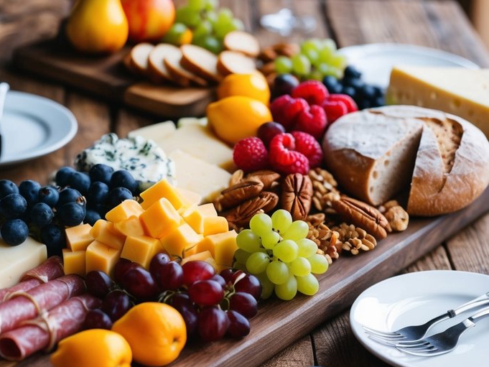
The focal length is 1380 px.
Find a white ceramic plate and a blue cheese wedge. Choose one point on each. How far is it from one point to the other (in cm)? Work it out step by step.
White ceramic plate: pixel (400, 54), depth ~ 181.7 cm
Blue cheese wedge: pixel (128, 157), depth ~ 142.2 cm
Difference across the image ~ 36.8 cm
Depth difference = 181.7 - 142.2 = 39.5 cm
Distance = sqrt(difference across the image**2 + depth difference**2) = sqrt(36.8**2 + 39.5**2) = 54.0 cm
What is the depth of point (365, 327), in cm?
123.4
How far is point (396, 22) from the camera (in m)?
1.994
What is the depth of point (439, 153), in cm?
142.0
